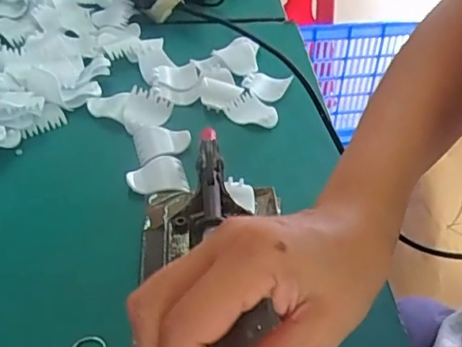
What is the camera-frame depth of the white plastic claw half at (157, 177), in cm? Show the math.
Edge pixels: (126, 178), (185, 173)
Actual span parallel to the image plane ≈ 4.7 cm
Span in the image = √((185 - 126)² + (178 - 173)²) = 59 px
Focal length ≈ 550 px
Depth = focal length · actual span / span in the image = 550 · 4.7 / 59 = 43.8 cm
